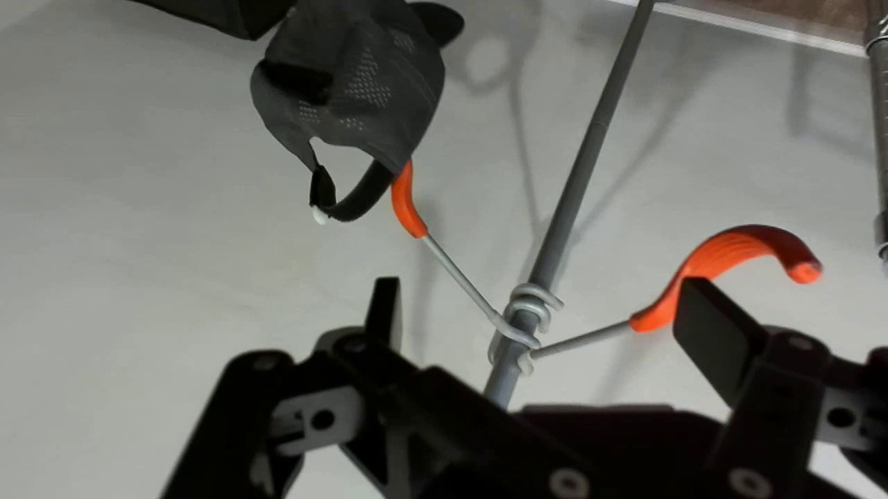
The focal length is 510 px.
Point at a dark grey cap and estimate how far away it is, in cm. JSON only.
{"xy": [361, 91], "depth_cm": 31.9}
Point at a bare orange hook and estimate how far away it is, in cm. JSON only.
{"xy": [741, 244], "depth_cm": 28.6}
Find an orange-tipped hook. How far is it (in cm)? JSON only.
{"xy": [404, 201], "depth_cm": 38.5}
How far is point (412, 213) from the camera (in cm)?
38.8
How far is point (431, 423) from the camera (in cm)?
8.4
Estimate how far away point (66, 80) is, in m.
1.011
